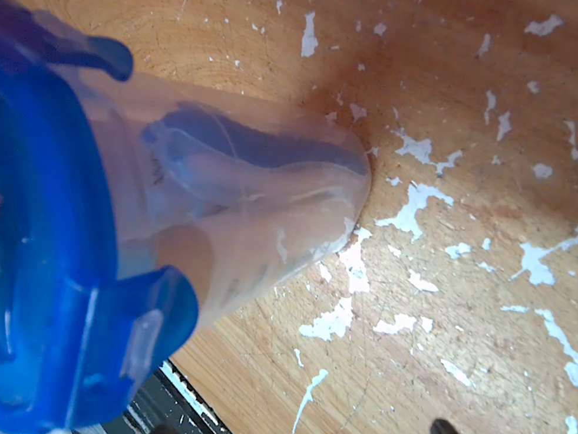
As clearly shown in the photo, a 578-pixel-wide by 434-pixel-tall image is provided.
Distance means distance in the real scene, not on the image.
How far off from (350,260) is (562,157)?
0.10 meters

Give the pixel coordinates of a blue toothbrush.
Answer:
(240,142)

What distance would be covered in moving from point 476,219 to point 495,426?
0.09 meters

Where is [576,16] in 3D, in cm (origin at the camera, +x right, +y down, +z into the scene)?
(10.3, -6.7, 13.8)

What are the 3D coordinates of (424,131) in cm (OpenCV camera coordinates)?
(6.0, -3.5, 17.3)

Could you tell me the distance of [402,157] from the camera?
0.18 metres

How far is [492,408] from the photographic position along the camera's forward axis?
0.17 metres

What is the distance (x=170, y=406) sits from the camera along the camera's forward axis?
30.5 centimetres

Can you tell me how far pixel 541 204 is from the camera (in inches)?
5.94

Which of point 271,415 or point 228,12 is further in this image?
point 271,415

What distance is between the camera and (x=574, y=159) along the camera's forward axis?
143 mm

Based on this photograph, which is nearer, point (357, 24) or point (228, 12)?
point (357, 24)

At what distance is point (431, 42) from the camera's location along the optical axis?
16.6 cm

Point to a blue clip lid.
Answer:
[7, 217]

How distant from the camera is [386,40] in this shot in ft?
0.58

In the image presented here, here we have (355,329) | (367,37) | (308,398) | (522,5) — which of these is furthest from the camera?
(308,398)

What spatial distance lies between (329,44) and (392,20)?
0.03m

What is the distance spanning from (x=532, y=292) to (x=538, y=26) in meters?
0.10

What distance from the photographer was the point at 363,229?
0.20 meters
